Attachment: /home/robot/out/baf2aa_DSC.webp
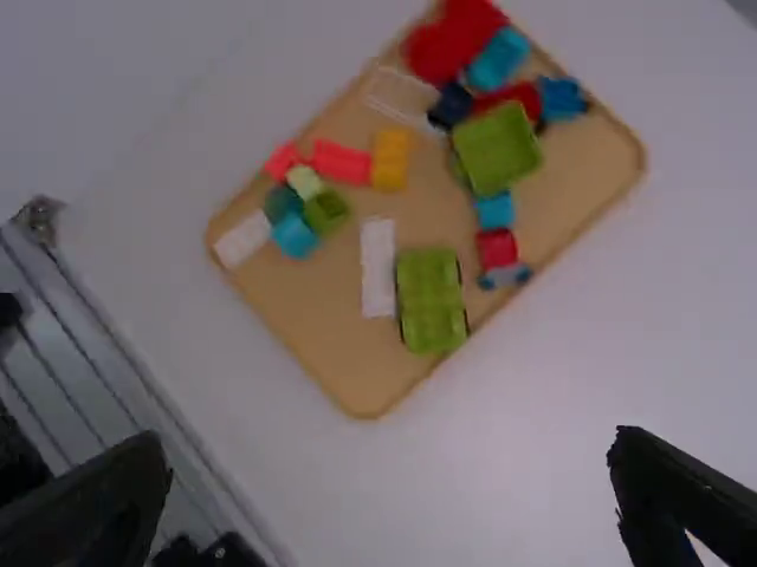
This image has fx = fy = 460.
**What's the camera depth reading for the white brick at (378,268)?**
45.2 centimeters

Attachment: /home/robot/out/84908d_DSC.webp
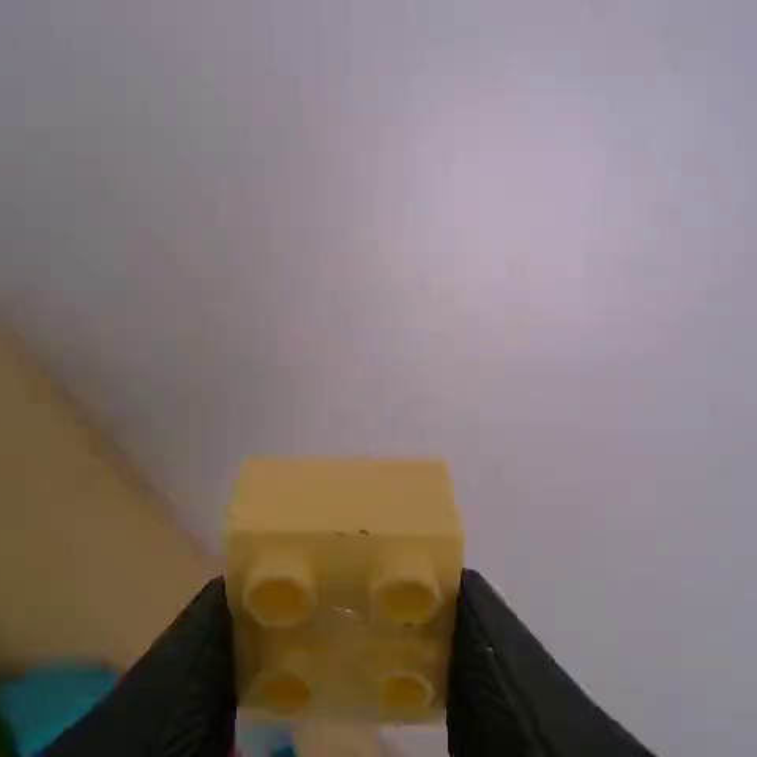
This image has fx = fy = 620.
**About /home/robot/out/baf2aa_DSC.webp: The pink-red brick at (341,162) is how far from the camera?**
45.6 centimeters

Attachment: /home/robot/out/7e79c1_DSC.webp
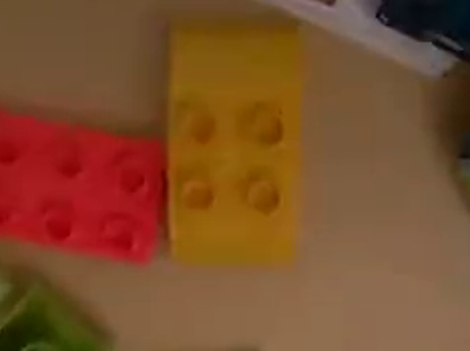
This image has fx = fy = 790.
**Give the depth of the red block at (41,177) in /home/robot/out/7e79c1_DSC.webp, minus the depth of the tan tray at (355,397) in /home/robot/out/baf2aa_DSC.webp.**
-25.3 centimeters

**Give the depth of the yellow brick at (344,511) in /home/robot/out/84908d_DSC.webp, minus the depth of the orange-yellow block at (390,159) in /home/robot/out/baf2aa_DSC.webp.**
-35.7 centimeters

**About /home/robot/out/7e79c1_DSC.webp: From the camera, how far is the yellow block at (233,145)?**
19.0 centimeters

